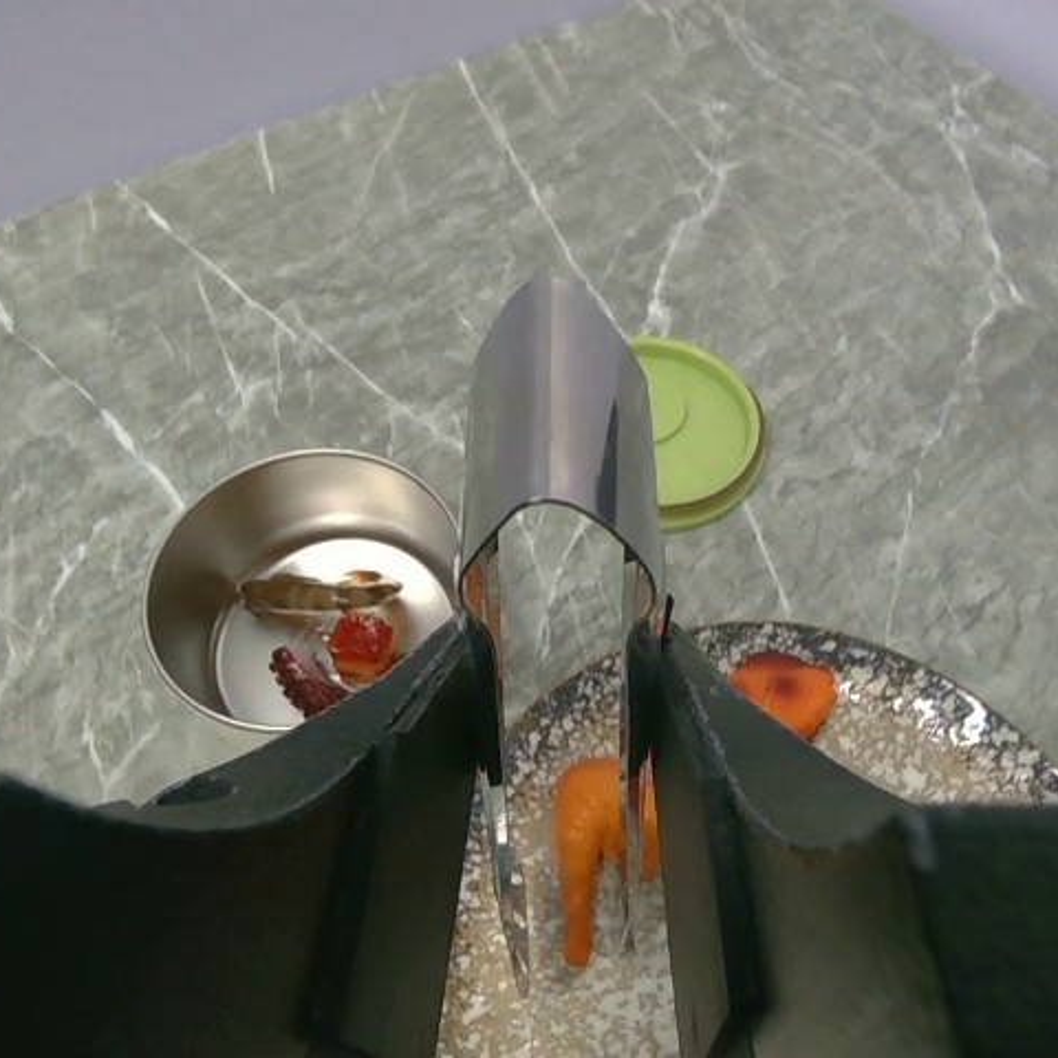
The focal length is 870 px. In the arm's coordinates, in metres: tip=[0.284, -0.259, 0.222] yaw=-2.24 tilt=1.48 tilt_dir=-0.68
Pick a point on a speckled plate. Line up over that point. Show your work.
Speckled plate: pixel (935, 739)
Going straight down, the gripper lands at: (548, 885)
Gap right in the picture ≈ 0.154 m
Gap up in the picture ≈ 0.059 m
Picture right, in the arm's axes = (cos(yaw), sin(yaw)) = (cos(-2.24), sin(-2.24)) = (-0.620, -0.784)
Picture up, in the arm's axes = (-sin(yaw), cos(yaw)) = (0.784, -0.620)
Move = gap right × picture right + gap up × picture up = 0.154 × (-0.620, -0.784) + 0.059 × (0.784, -0.620) = (-0.049, -0.157) m
New position = tip + move = (0.284, -0.259) + (-0.049, -0.157) = (0.235, -0.416) m
Distance to move = √((-0.049)² + (-0.157)²) = 0.164 m
Lined up before the move (within 0.02 m)? 0.164 ≥ 0.02, so no
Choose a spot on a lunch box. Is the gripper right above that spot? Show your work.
Lunch box: pixel (197, 583)
Going straight down, the gripper lands at: (548, 885)
Gap right in the picture ≈ -0.142 m
Gap up in the picture ≈ 0.101 m
Picture right, in the arm's axes = (cos(yaw), sin(yaw)) = (cos(-2.24), sin(-2.24)) = (-0.620, -0.784)
Picture up, in the arm's axes = (-sin(yaw), cos(yaw)) = (0.784, -0.620)
Move = gap right × picture right + gap up × picture up = -0.142 × (-0.620, -0.784) + 0.101 × (0.784, -0.620) = (0.167, 0.049) m
New position = tip + move = (0.284, -0.259) + (0.167, 0.049) = (0.451, -0.210) m
Distance to move = √(0.167² + 0.049²) = 0.174 m
Lined up (within 0.02 m)? 0.174 ≥ 0.02, so no
